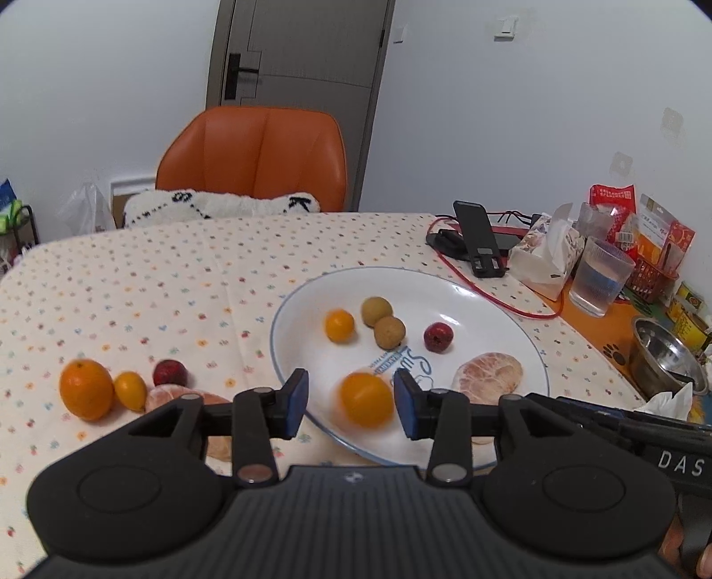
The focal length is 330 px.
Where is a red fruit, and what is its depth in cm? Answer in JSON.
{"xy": [438, 336], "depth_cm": 26.4}
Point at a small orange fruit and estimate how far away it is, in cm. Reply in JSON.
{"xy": [339, 325], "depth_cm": 25.7}
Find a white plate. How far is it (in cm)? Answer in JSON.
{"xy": [467, 295], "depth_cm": 29.9}
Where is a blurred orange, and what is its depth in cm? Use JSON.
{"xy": [366, 398], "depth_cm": 18.6}
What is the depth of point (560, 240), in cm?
39.9
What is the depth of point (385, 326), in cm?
26.0
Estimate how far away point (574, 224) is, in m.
0.553
